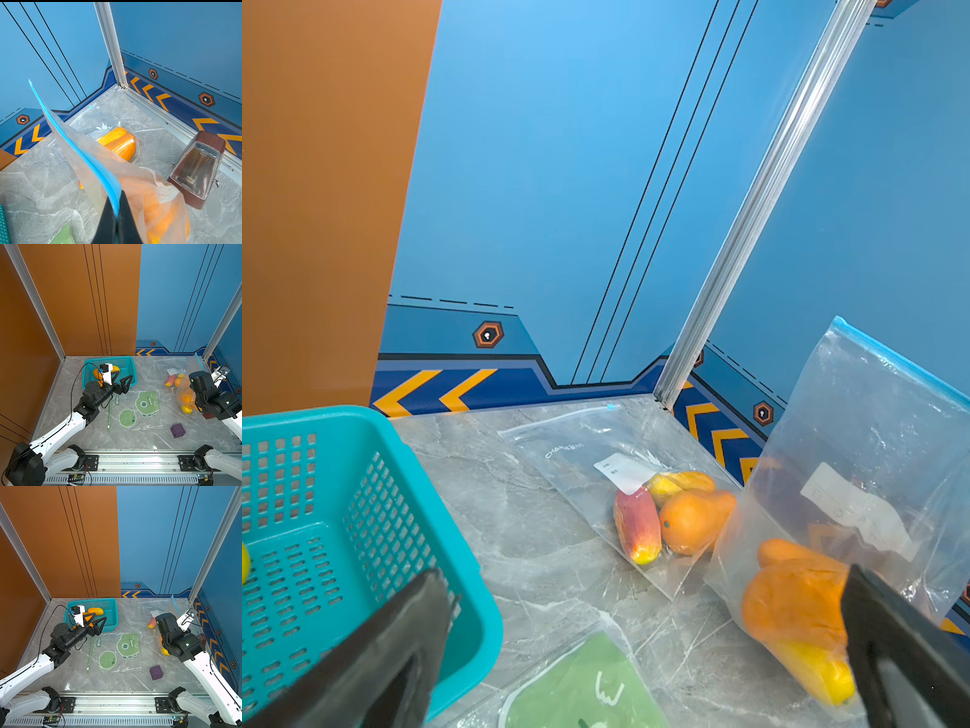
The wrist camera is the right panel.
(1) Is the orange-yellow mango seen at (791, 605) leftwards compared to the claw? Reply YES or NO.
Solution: NO.
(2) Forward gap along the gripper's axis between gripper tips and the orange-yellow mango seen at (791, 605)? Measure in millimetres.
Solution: The axial distance from the jaws to the orange-yellow mango seen at (791, 605) is 185 mm.
